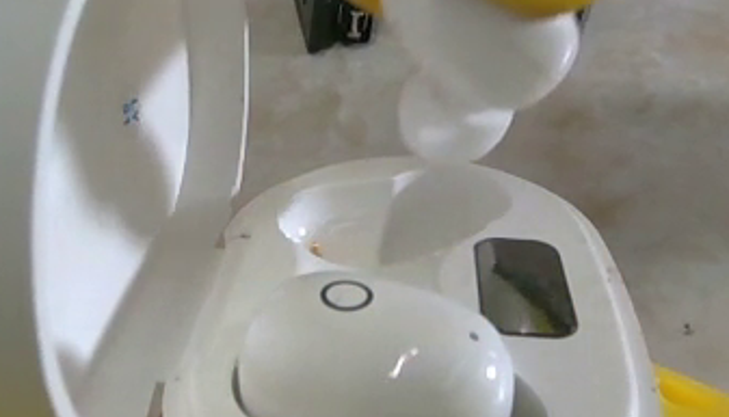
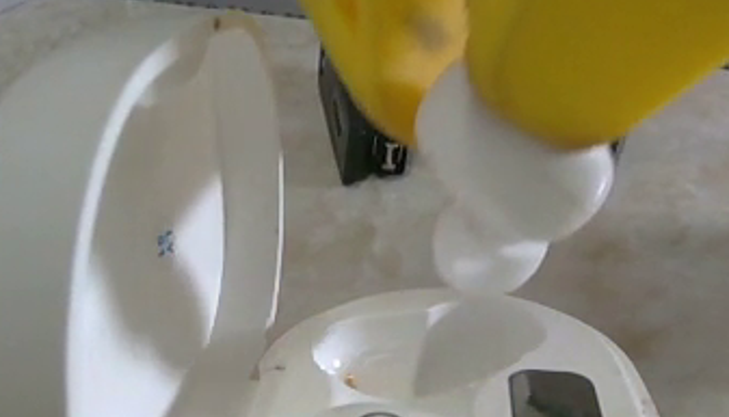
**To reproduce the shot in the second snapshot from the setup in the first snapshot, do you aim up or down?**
up

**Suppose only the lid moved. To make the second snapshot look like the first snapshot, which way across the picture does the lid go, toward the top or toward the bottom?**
toward the top

